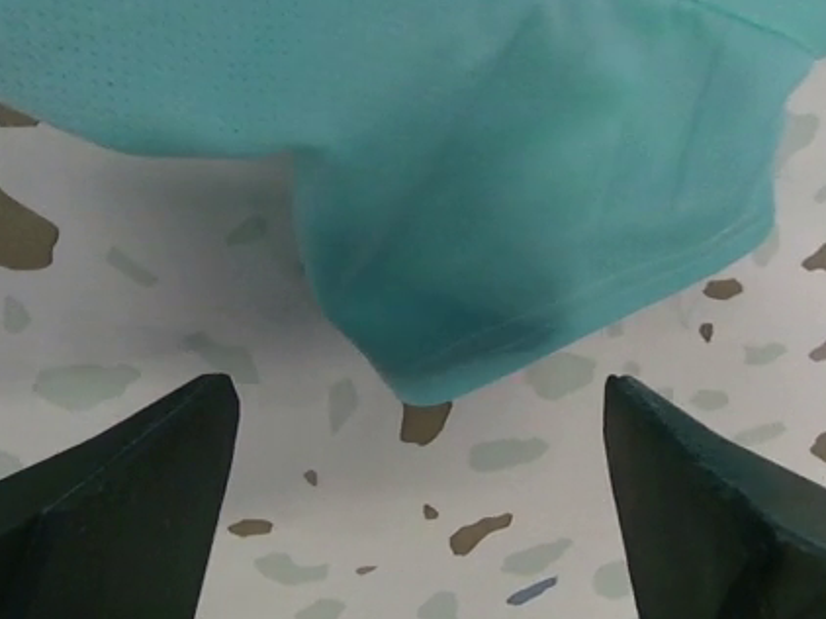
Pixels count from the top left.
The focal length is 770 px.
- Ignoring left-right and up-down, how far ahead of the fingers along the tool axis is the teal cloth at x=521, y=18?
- 4.3 centimeters.
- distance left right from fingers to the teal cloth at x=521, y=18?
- Right by 2.0 centimeters.
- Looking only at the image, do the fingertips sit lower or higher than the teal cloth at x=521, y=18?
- Lower.
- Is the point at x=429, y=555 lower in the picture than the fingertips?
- Yes.
